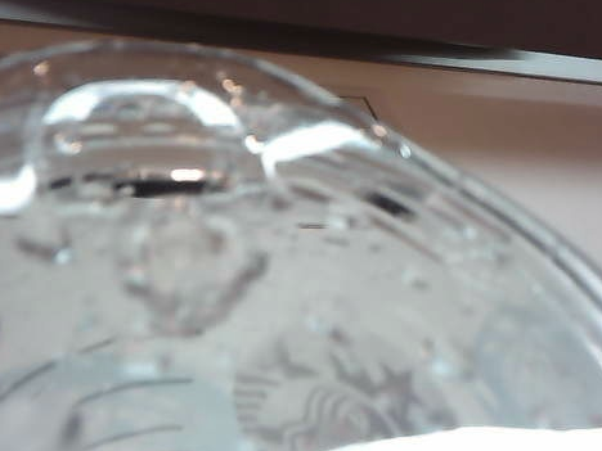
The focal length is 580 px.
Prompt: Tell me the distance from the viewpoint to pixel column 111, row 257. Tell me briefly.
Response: It's about 205 mm away.

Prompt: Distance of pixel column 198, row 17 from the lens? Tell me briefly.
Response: Roughly 339 mm from the viewpoint.

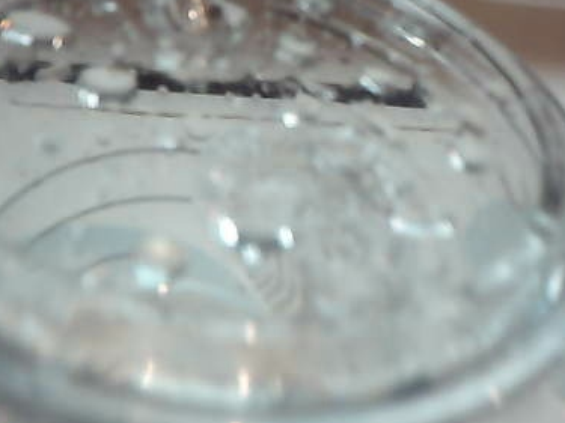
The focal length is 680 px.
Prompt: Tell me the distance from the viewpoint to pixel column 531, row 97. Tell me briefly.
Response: It's about 336 mm away.

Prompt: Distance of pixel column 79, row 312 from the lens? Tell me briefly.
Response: Roughly 192 mm from the viewpoint.

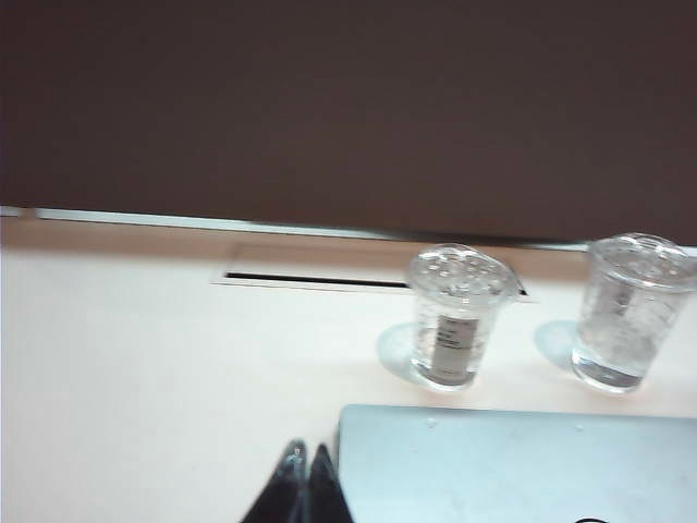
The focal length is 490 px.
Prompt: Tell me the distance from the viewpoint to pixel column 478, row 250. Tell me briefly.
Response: It's about 732 mm away.

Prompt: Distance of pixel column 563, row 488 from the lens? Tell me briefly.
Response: Roughly 341 mm from the viewpoint.

